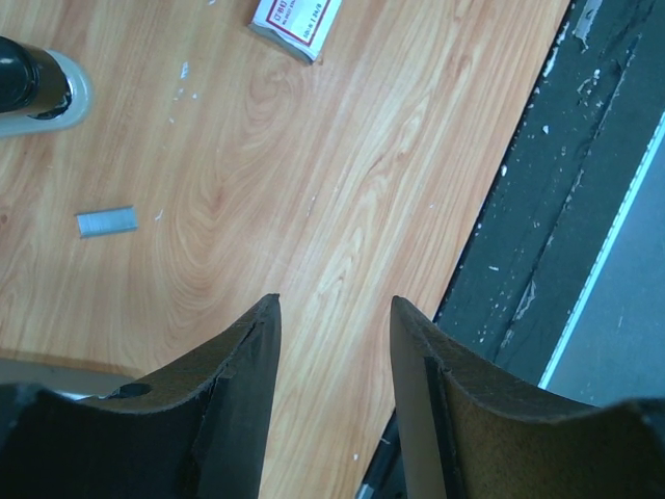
From the viewpoint of this shot, is the spot at (121,397) under 5 inches away?
A: No
B: Yes
B: Yes
What's the range from the camera to the spot at (512,410)?
A: 2.4 inches
B: 4.8 inches
A: 2.4 inches
Determine whether the spot at (265,35) is located at a distance greater than 20 inches from the camera.
A: Yes
B: No
B: No
Need the farther of the spot at (405,287) and the spot at (621,337) from the camera.
A: the spot at (405,287)
B: the spot at (621,337)
B: the spot at (621,337)
